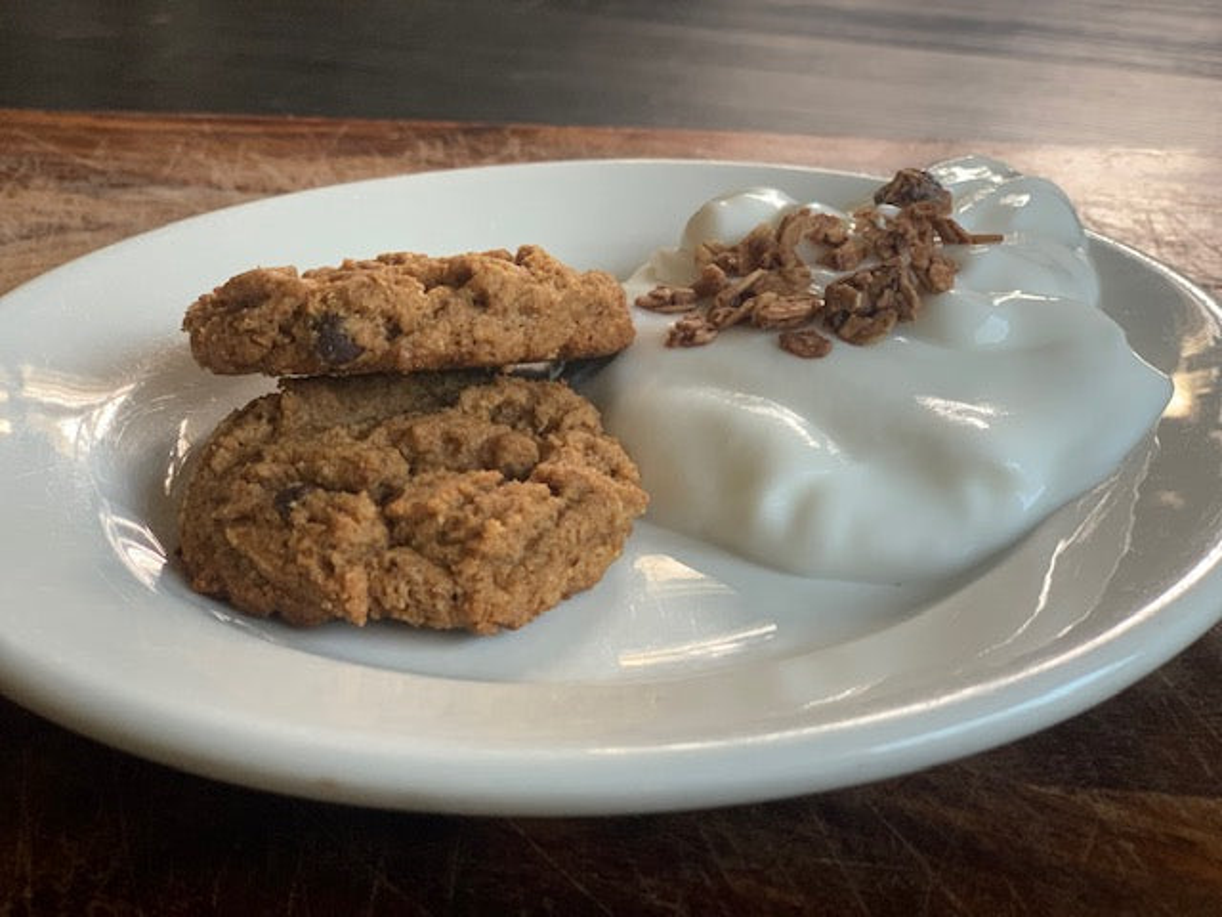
**For this image, determine the depth of the whole cookie @ <409, 499>. [mm] Digits only.**
279

**camera to the spot at <369, 562> distance pls
[mm] Digits only.**
273

**Is the gap between the camera and the spot at <1068, 383> smaller than 700 millimeters? Answer yes or no.**
Yes.

**how far behind the spot at <661, 746>, depth-wise, is the spot at <400, 352>? [mm] Digits only.**
45

**Calculate the distance from the spot at <400, 352> to the whole cookie @ <409, 499>. [mm] Digits only.**
21

